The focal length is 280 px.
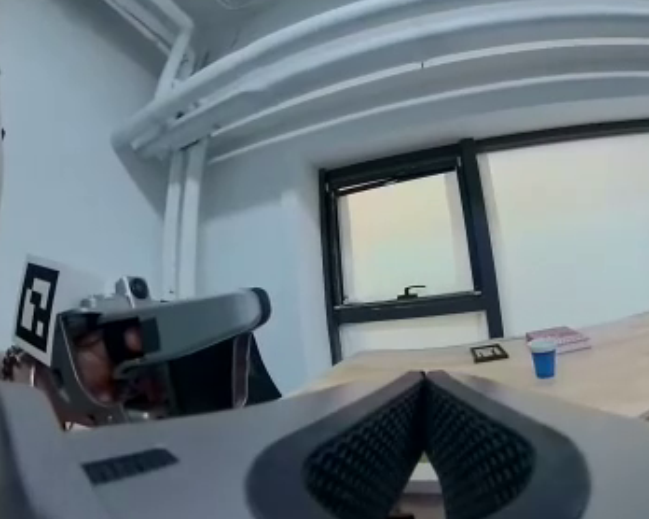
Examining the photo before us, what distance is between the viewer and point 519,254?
4.039 ft

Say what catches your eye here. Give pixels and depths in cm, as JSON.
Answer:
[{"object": "pink book", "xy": [569, 336], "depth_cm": 66.3}]

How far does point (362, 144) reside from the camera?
145.9 cm

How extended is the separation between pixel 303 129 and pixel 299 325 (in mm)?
1075

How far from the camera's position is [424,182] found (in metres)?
1.513

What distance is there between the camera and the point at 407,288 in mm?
1543

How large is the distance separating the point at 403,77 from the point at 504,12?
566mm

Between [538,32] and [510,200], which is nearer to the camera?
[538,32]

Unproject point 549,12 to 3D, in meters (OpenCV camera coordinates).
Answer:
(0.792, -0.992, 0.607)

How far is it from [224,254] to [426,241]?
1.210 meters

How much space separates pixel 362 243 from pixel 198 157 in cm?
114.6

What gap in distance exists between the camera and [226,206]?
1.829 meters

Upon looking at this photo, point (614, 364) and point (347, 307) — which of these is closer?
point (614, 364)

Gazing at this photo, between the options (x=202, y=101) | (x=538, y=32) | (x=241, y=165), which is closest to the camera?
(x=538, y=32)

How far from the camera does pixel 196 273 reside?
1.928m

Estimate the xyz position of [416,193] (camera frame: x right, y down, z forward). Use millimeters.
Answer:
(520, -386, 1534)

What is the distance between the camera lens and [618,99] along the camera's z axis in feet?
2.321

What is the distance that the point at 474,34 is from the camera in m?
0.800
